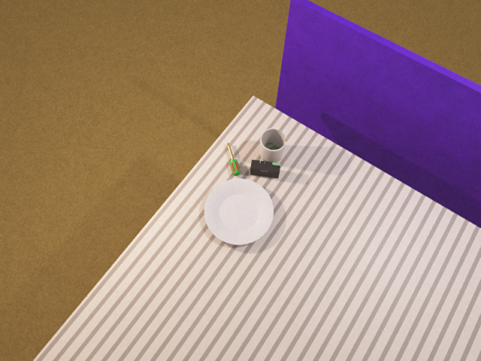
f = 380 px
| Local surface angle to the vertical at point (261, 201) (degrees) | 66° |
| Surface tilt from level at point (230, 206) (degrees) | 0° |
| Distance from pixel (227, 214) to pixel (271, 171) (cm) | 16.3 centimeters |
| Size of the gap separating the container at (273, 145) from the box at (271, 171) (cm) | 1.2 centimeters |
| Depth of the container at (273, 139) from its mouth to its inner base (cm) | 8.0 centimeters |
